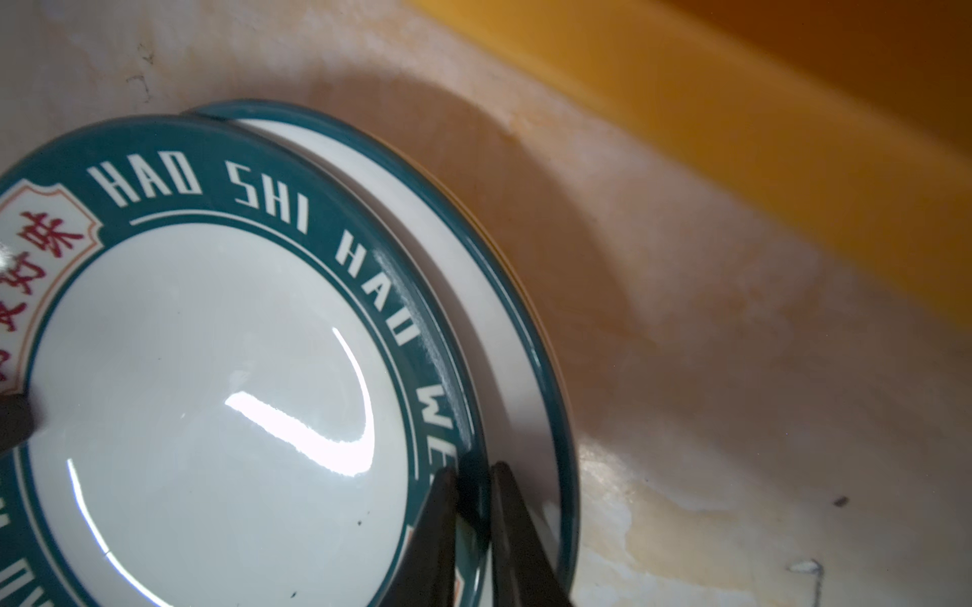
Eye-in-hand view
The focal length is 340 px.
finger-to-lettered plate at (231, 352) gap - 9.0cm
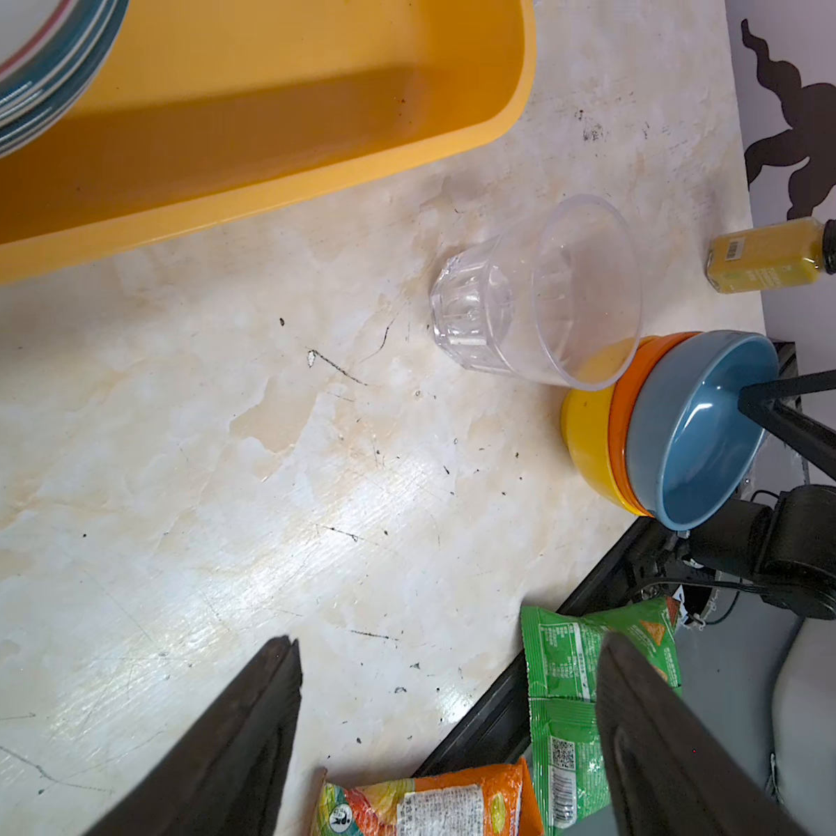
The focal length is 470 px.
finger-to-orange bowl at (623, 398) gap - 21.4cm
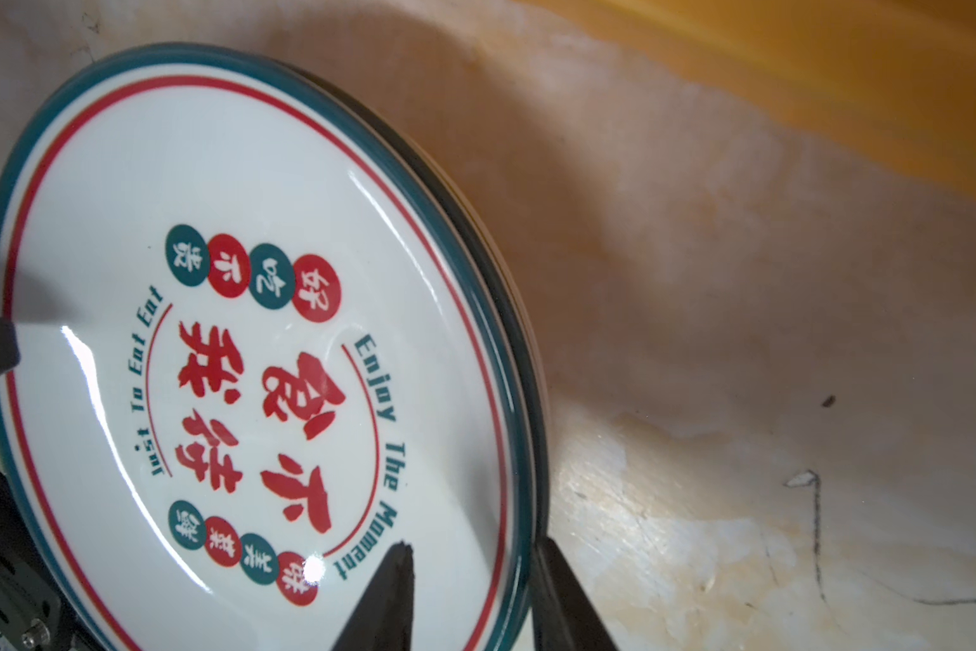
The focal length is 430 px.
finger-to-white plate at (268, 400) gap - 7.9cm
